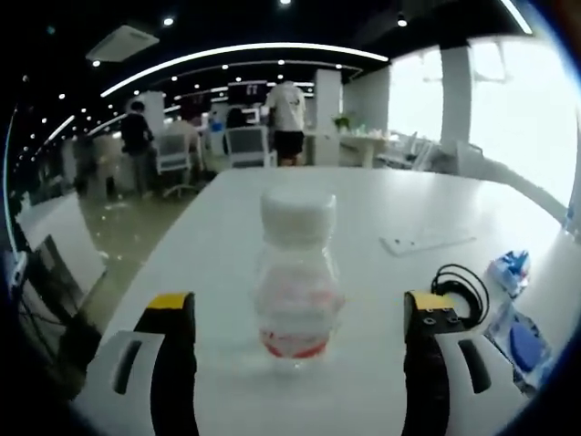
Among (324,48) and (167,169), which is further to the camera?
(324,48)

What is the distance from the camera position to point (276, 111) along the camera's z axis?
2135mm

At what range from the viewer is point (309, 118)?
512.2cm

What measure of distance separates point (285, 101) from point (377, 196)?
6.758ft

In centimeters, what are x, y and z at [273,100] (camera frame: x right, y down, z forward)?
(-22.6, -144.3, 207.3)

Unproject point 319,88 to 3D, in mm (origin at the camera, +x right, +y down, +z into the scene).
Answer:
(794, -3660, 4530)

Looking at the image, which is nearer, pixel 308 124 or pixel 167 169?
pixel 167 169

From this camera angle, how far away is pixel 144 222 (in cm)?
199.6

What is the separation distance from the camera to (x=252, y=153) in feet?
6.239

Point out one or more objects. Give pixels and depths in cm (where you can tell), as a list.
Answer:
- white cap [298,216]: 6.7 cm
- blue packet [510,270]
- coiled black cable [461,284]
- white table [364,210]: 44.3 cm

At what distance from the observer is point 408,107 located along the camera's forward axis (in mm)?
2800

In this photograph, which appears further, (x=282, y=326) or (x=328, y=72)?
(x=328, y=72)

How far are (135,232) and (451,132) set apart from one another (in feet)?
14.619

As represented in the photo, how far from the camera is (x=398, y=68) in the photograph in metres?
2.709

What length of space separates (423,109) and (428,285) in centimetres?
363.9

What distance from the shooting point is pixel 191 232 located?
1.186 ft

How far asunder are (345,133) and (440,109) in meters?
1.762

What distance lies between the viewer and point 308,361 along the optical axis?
0.153m
